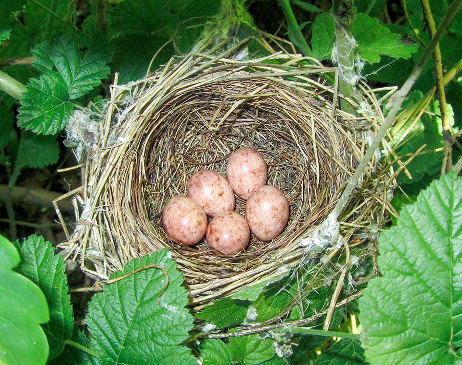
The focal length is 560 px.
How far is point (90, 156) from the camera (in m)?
0.191
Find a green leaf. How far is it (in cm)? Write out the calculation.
Position in the image: (51, 286)
Edge pixels: (33, 234), (63, 347)
Apparent size = sqrt((63 - 33)**2 + (347 - 234)**2) = 117 px
Actual size ~ 3.6 cm
Depth = focal length * actual size / apparent size = 560 * 3.6 / 117 = 17.2 cm
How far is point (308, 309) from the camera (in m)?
0.184
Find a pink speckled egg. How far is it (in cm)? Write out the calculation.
Position in the image: (267, 212)
Edge pixels: (265, 240), (268, 185)
Apparent size = sqrt((268 - 265)**2 + (240 - 185)**2) = 55 px
Actual size ~ 2.0 cm
Depth = focal length * actual size / apparent size = 560 * 2.0 / 55 = 20.4 cm
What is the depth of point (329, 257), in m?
0.176
